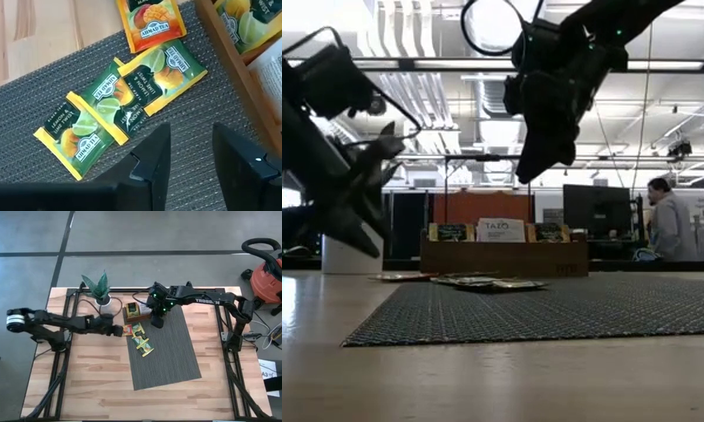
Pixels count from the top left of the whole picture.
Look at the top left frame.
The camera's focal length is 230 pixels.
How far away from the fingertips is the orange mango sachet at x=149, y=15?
My estimate: 18.8 cm.
